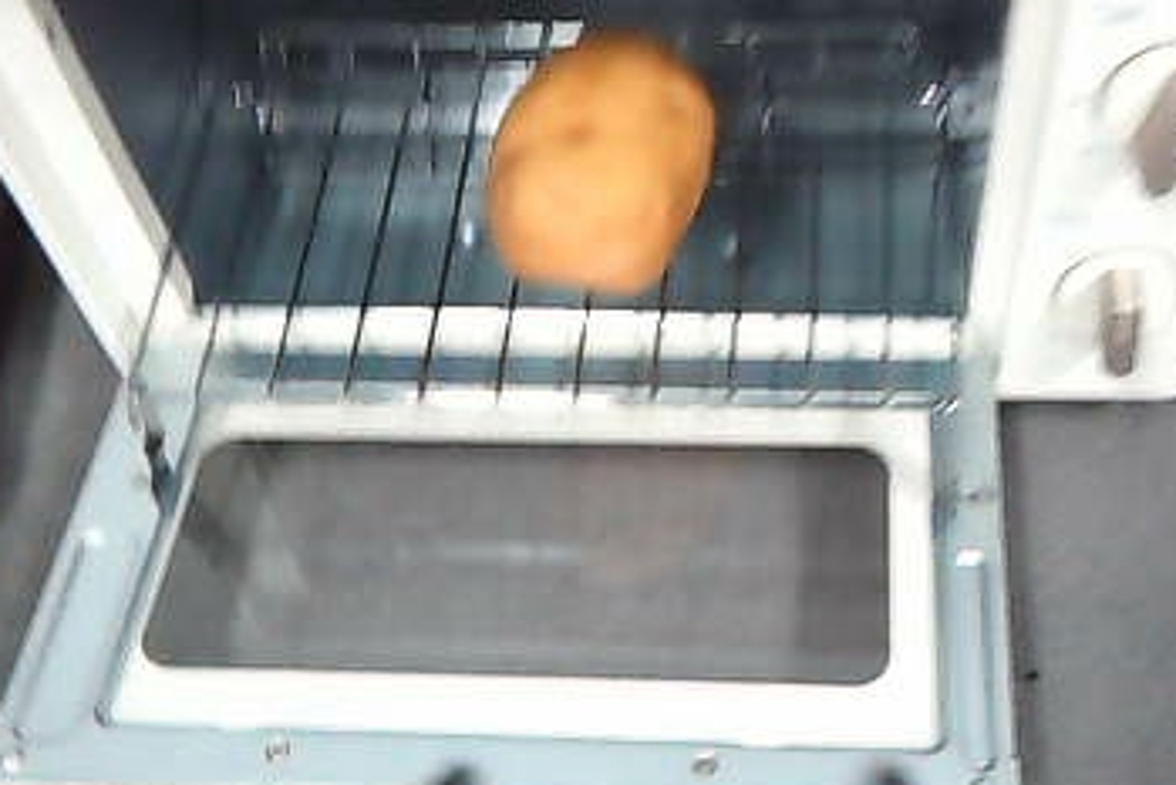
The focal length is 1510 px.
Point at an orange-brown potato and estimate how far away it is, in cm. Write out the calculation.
Pixel: (604, 143)
Edge pixels: (576, 286), (627, 32)
Apparent size = sqrt((627 - 576)**2 + (286 - 32)**2) = 259 px
Actual size ~ 7.7 cm
Distance from the camera = focal length * actual size / apparent size = 1510 * 7.7 / 259 = 44.9 cm
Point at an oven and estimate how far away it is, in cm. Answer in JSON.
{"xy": [648, 554], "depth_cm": 51.1}
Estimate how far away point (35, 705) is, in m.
0.439
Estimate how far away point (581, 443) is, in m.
0.531
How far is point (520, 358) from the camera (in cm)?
50.8
